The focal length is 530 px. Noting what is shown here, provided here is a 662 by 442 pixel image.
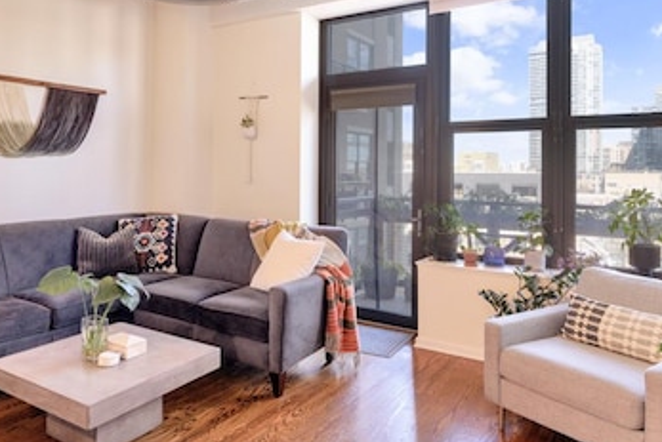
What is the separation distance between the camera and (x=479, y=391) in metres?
3.38

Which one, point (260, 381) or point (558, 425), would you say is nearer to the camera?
point (558, 425)

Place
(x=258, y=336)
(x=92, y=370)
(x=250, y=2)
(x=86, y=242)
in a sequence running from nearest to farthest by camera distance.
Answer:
1. (x=92, y=370)
2. (x=258, y=336)
3. (x=86, y=242)
4. (x=250, y=2)

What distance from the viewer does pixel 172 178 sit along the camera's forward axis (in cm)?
474

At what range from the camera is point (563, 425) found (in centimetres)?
255

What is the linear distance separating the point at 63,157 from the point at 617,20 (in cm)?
420

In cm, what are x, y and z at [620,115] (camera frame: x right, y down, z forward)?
(191, -72, 369)

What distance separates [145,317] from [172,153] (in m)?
1.72

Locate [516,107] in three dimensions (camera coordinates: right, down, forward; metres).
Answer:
(1.36, -0.86, 4.04)

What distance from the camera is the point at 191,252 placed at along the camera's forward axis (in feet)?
14.0

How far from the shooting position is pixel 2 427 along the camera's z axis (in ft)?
8.67

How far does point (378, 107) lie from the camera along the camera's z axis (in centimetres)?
454

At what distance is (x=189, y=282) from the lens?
383 centimetres

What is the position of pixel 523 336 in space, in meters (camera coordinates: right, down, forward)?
(0.97, 0.58, 2.89)

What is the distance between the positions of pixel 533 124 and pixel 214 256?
2586 millimetres

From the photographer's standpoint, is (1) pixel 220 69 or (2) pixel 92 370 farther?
(1) pixel 220 69

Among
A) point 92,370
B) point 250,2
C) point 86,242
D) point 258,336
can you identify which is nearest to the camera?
point 92,370

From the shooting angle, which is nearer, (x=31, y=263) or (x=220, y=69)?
(x=31, y=263)

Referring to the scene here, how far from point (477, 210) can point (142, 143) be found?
3.00m

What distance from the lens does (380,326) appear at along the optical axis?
4612 millimetres

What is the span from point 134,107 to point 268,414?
9.95ft

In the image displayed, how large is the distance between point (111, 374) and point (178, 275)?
173 centimetres

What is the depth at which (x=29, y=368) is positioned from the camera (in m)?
2.49
